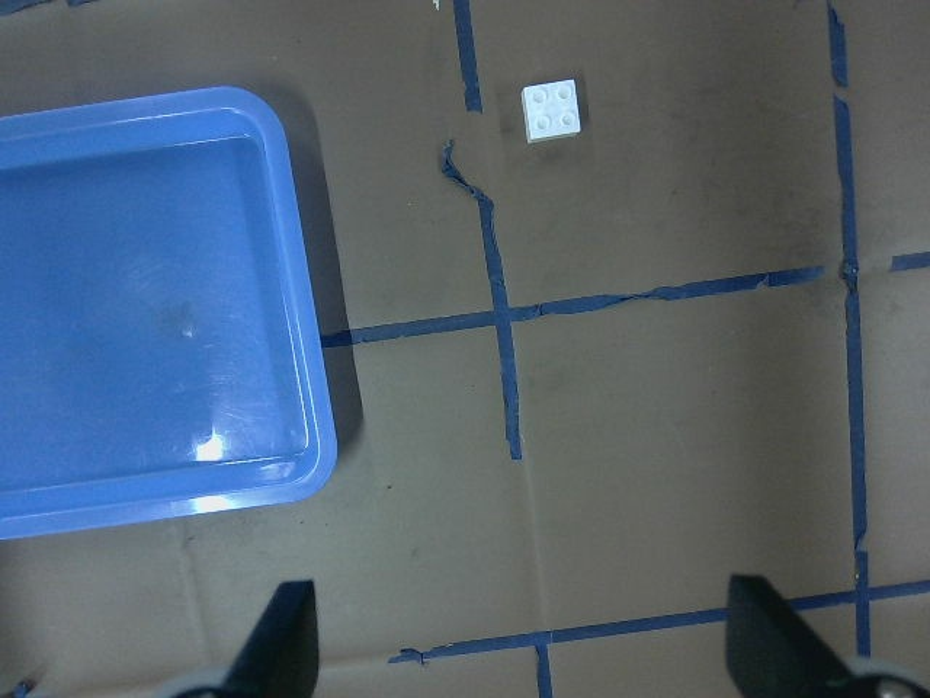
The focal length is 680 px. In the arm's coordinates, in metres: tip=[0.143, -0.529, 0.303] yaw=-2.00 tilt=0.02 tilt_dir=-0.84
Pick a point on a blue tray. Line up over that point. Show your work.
Blue tray: pixel (163, 378)
Spot straight below the gripper: (483, 392)
Offset right in the picture: about -0.219 m
Offset up in the picture: about 0.014 m
Picture right, in the arm's axes = (cos(yaw), sin(yaw)) = (cos(-2.00), sin(-2.00)) = (-0.416, -0.909)
Picture up, in the arm's axes = (-sin(yaw), cos(yaw)) = (0.909, -0.416)
Move = offset right * picture right + offset up * picture up = -0.219 * (-0.416, -0.909) + 0.014 * (0.909, -0.416) = (0.104, 0.193) m
Goal = tip + move = (0.143, -0.529) + (0.104, 0.193) = (0.247, -0.336) m
Length of the move = sqrt(0.104^2 + 0.193^2) = 0.219 m
Lined up before the move (within 0.02 m)? 0.219 >= 0.02, so no
